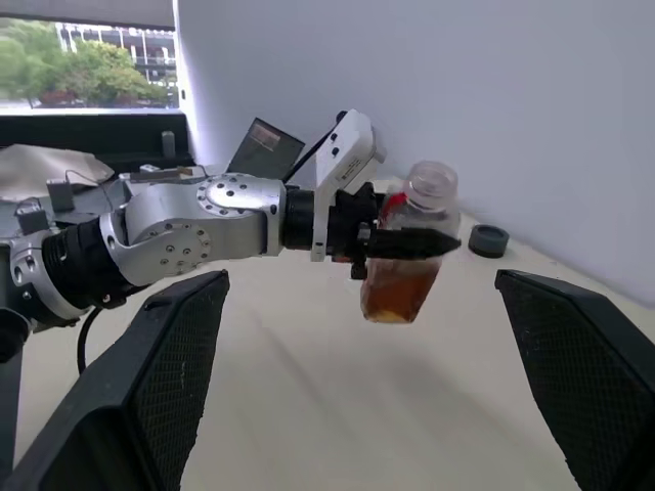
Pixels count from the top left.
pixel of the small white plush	not visible
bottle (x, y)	(400,288)
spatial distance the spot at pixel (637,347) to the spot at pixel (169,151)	145.4 cm
